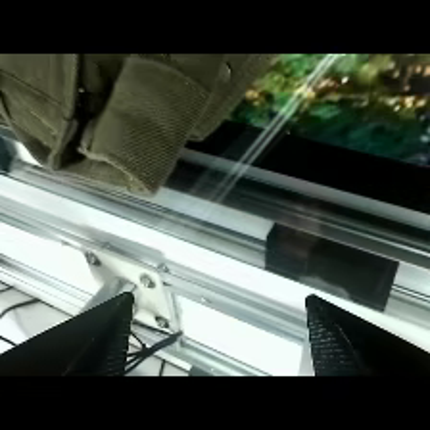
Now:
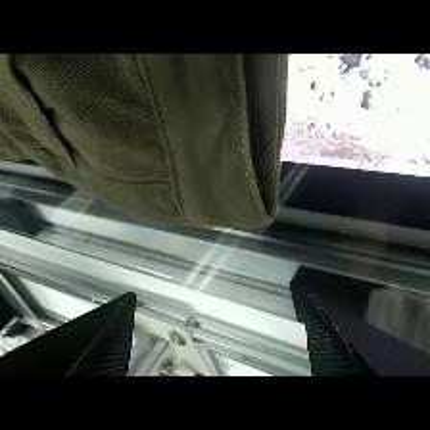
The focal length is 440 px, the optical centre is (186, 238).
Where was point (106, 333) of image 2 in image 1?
on the gripper
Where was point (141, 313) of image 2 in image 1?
[118, 262]
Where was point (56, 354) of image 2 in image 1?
on the gripper
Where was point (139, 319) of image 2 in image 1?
[114, 267]
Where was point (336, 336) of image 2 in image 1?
on the gripper
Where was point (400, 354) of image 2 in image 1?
on the gripper
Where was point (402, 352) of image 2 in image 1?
on the gripper
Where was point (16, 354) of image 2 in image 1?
on the gripper
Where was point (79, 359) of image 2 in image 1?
on the gripper
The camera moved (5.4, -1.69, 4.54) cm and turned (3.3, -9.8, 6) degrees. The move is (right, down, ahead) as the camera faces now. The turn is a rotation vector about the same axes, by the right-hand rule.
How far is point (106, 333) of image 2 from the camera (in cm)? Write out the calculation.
Same point in image 1: it moves with the camera, so can't triangulate
Depth ≈ 13.5 cm
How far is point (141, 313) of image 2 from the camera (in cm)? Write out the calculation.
Same point in image 1: (118, 262)
Lens distortion: small
Without the rotation = (118, 262) rotated by (-3.3, 9.8, -6) degrees = (198, 290)
Parallax in x = 198 - 141 = 57 px
Pixels from centre = 198 - 186 = 12 px
Depth = (focal length · move right - pixels from centre · move ahead) / parallax = (440 · 5.4 - 12 · 4.54) / 57 = (2376 - 54.48) / 57 = 2321.52 / 57 = 40.7 cm
